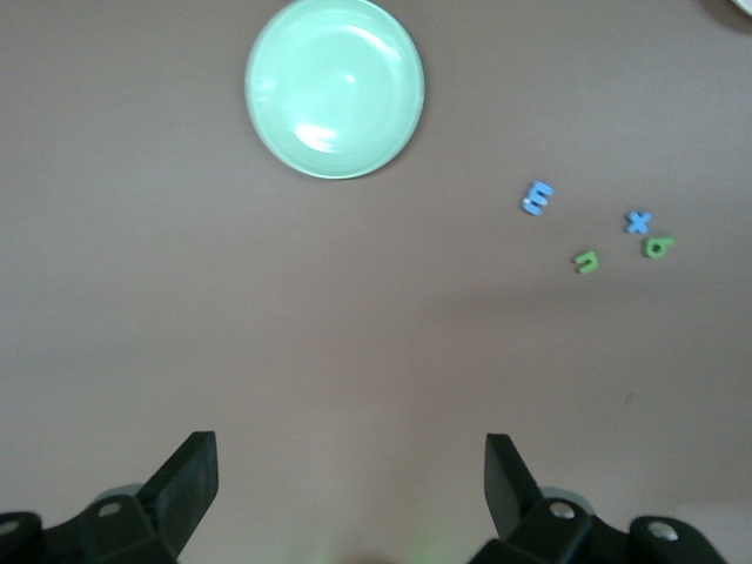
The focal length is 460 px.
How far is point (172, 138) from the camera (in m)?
0.558
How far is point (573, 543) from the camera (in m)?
0.093
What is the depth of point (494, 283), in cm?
58.6
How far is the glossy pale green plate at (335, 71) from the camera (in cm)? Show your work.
Real size ≈ 20.3 cm
Edges: (246, 89), (423, 89)
Size in pixels = 423 − 246 = 177 px
Distance = focal length × real size / size in pixels = 460 × 20.3 / 177 = 52.8 cm
